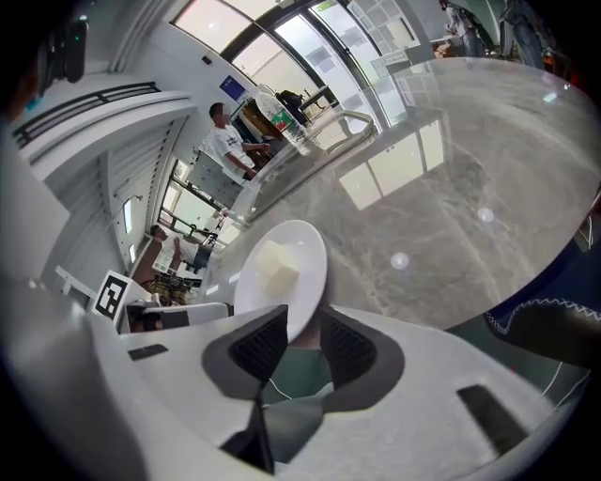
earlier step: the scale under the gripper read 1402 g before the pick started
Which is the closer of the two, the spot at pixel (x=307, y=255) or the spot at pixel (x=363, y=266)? The spot at pixel (x=363, y=266)
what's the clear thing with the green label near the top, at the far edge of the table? a plastic bottle
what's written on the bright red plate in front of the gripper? the plate is white, not red, and i can't see any writing on it.
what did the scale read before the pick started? 1402 g
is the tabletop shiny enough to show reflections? yes, it is
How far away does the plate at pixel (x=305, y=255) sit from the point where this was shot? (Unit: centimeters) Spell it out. Fifteen centimetres
